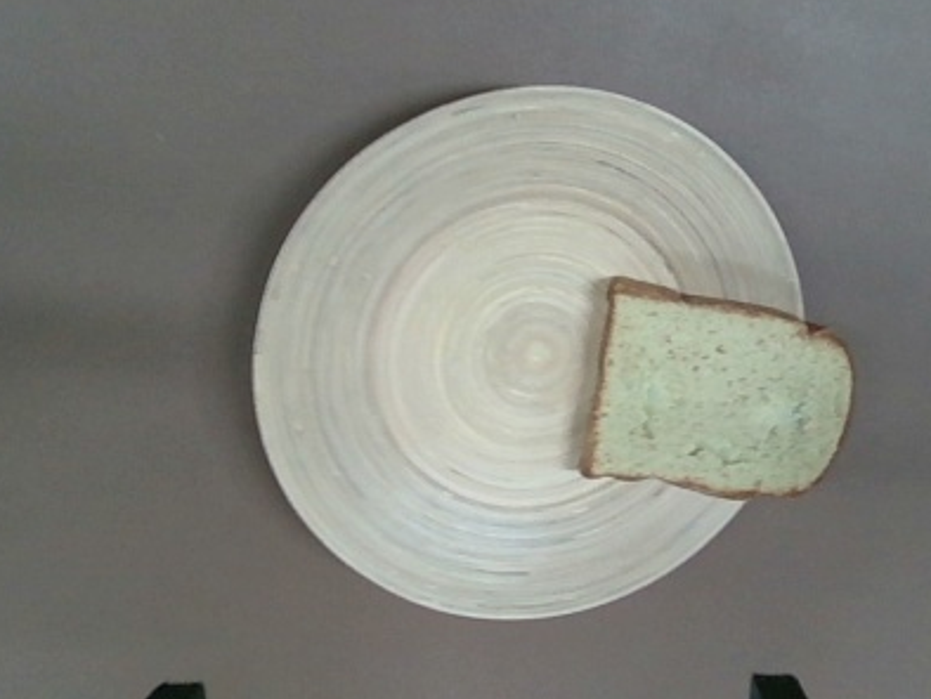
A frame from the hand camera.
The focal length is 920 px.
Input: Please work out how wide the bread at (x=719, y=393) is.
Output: Probably around 13.9 cm.
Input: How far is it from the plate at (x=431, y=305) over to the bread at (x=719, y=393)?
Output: I'd say 16.6 cm.
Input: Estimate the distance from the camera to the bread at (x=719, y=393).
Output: Around 51.0 cm.
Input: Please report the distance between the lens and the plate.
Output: The camera is 49.9 cm from the plate.
